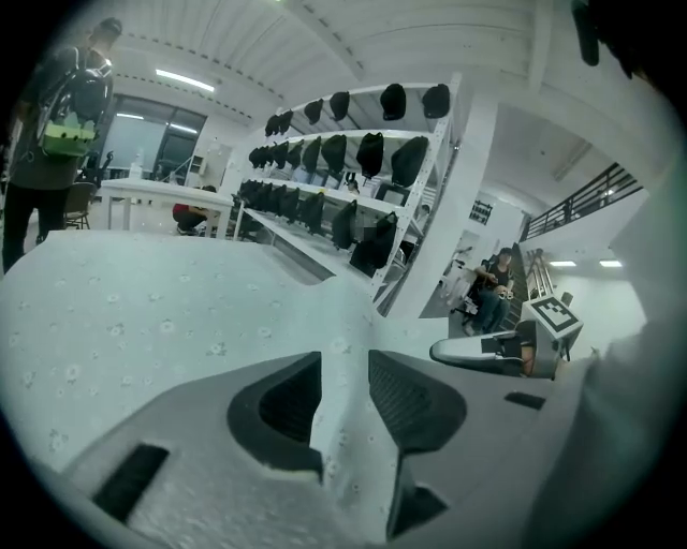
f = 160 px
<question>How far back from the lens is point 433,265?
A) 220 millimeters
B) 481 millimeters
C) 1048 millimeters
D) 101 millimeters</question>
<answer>C</answer>
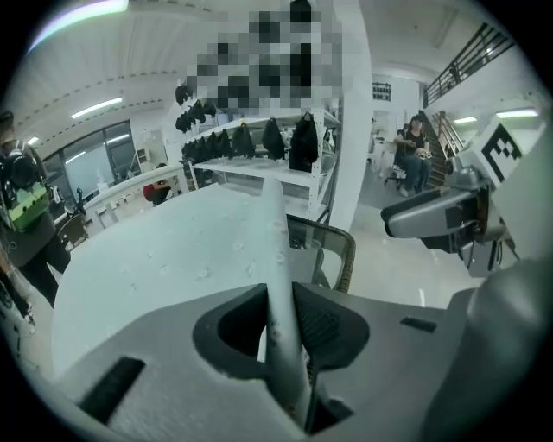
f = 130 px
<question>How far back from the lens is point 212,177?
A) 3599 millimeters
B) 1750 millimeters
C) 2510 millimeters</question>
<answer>C</answer>
